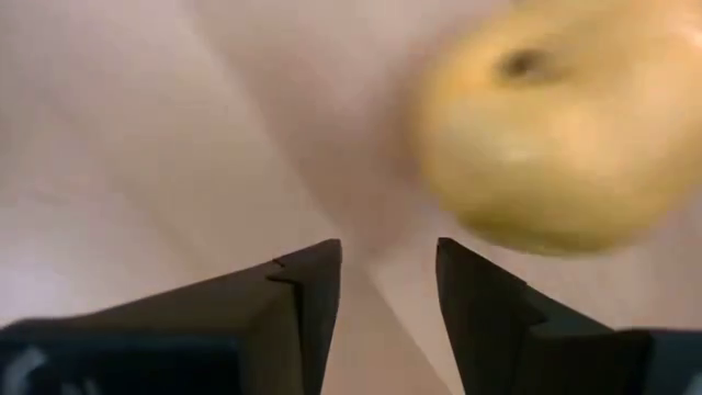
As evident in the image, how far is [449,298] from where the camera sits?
9.5cm

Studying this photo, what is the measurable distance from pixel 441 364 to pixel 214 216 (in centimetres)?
11.1

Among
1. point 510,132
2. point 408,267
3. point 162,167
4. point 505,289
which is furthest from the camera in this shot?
point 408,267

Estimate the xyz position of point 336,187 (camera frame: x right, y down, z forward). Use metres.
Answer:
(-0.005, -0.003, 0.125)

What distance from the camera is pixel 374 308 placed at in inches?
5.47

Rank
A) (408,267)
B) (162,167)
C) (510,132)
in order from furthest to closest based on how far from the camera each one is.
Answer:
1. (408,267)
2. (162,167)
3. (510,132)

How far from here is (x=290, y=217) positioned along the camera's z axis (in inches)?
4.90

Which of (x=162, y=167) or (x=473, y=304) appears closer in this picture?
(x=473, y=304)

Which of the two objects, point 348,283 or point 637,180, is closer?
point 637,180

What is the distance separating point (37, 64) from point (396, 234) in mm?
124

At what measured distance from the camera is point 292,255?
85 mm

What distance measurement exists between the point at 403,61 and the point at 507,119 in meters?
0.043

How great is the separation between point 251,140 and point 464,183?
0.068m

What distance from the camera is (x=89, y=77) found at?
0.105 meters

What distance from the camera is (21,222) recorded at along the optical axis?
0.366ft

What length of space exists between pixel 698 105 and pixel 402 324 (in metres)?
0.112

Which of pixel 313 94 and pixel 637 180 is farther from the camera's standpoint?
pixel 313 94

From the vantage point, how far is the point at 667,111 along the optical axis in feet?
0.272

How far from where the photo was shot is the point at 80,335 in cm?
3.5

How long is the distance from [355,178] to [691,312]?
17.7cm

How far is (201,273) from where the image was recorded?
123mm

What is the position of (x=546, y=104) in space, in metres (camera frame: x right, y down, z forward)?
(0.051, -0.023, 0.090)

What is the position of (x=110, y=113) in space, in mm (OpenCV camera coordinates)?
(-74, -25, 108)
